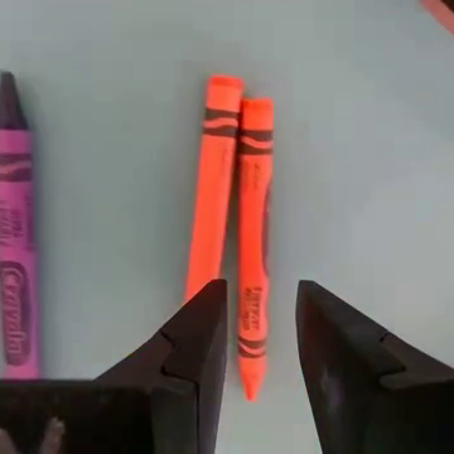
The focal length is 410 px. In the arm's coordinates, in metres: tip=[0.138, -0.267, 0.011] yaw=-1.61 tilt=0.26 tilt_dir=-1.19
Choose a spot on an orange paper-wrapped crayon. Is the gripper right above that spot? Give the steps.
Orange paper-wrapped crayon: at (256, 107)
Where the gripper would land: (251, 290)
Offset right in the image ≈ 0.000 m
Offset up in the image ≈ 0.049 m
Image right, in the arm's axes = (cos(yaw), sin(yaw)) = (cos(-1.61), sin(-1.61)) = (-0.039, -0.999)
Image up, in the arm's axes = (-sin(yaw), cos(yaw)) = (0.999, -0.039)
Move = offset right * image right + offset up * image up = 0.000 * (-0.039, -0.999) + 0.049 * (0.999, -0.039) = (0.049, -0.002) m
Goal = tip + move = (0.138, -0.267) + (0.049, -0.002) = (0.187, -0.269) m
Length of the move = sqrt(0.049^2 + (-0.002)^2) = 0.049 m
Lined up (within 0.02 m)? 0.049 >= 0.02, so no
